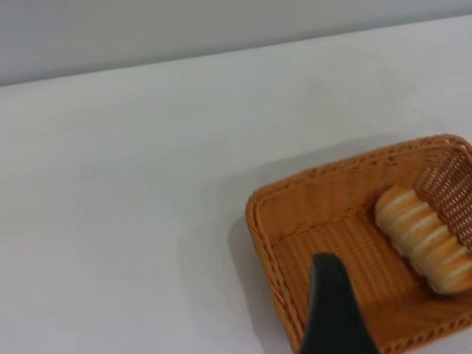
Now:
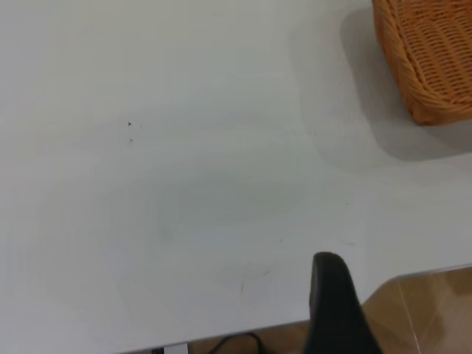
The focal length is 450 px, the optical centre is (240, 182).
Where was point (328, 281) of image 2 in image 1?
on the gripper
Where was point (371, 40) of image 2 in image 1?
[254, 252]
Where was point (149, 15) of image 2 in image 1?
[25, 237]
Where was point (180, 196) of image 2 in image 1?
out of view
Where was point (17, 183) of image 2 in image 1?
out of view
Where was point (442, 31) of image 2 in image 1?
[317, 244]
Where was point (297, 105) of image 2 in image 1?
[187, 336]
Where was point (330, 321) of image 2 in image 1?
on the gripper
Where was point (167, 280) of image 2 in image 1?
out of view
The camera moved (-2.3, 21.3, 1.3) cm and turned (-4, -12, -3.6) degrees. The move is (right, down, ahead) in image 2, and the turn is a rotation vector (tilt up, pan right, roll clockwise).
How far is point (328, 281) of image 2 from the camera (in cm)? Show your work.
Same point in image 1: it moves with the camera, so can't triangulate
Depth ≈ 10.7 cm
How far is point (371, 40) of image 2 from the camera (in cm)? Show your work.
Same point in image 1: (254, 252)
Lens distortion: small
With the camera's turn undone = (254, 252) rotated by (4, 12, 3.6) degrees = (346, 225)
Parallax in y = 225 − 40 = 185 px
Pixels from centre = 225 − 182 = 43 px
Depth = (focal length × move down − pixels from centre × move ahead) ÷ parallax = (450 × 21.3 − 43 × 1.3) ÷ 185 = (9585 − 55.9) ÷ 185 = 9529.1 ÷ 185 = 51.5 cm
